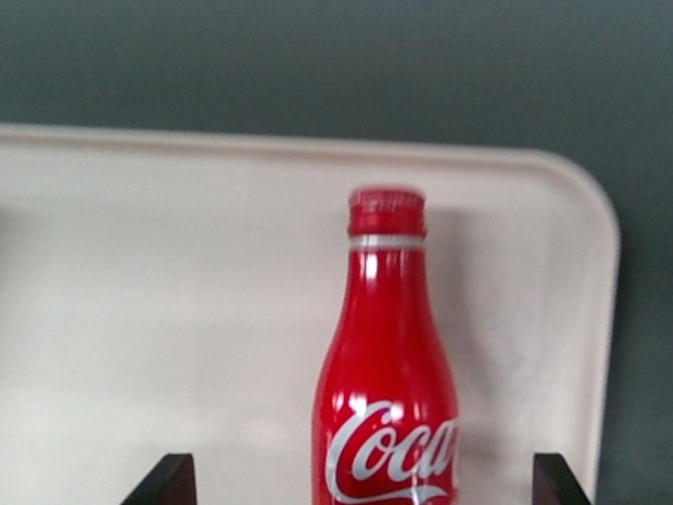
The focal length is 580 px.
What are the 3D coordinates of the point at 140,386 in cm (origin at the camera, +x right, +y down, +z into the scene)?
(-8.8, 6.1, 26.8)

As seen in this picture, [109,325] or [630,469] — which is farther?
[109,325]

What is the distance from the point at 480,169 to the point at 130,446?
0.198 metres

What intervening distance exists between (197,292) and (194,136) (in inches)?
2.76

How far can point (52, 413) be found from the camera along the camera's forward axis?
0.279 m

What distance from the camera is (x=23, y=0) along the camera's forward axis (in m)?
0.307

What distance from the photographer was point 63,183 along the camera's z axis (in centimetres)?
28.7

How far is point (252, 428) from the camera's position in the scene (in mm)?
251

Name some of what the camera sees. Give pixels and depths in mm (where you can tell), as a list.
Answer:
- bottle (387, 416): 185 mm
- tray (134, 282)

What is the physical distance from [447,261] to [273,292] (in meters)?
0.077

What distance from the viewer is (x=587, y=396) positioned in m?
0.213

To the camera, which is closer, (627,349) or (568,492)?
(568,492)

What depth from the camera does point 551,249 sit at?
223 millimetres

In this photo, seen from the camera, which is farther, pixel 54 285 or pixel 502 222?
pixel 54 285

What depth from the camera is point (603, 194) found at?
8.64 inches

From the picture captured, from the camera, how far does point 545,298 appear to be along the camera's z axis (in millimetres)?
222

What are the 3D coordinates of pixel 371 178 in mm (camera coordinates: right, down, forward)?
(15, -32, 246)

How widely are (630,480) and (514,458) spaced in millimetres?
44
